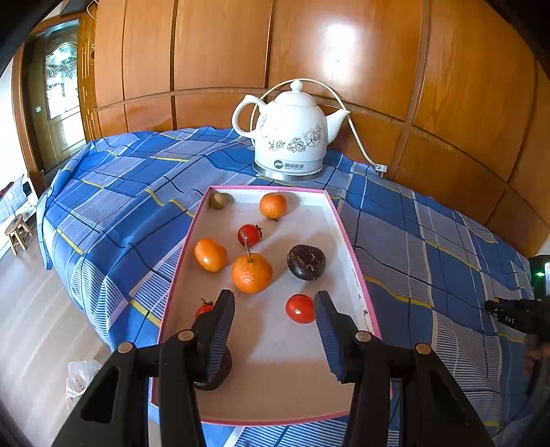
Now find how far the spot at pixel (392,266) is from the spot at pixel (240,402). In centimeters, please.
Approx. 25.1 cm.
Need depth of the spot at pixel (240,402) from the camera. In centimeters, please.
Approx. 13.4 cm.
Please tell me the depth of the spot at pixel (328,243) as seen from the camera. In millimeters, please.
Approx. 279 mm.
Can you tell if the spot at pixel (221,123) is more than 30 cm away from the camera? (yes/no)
Yes.
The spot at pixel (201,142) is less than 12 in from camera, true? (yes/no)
No.
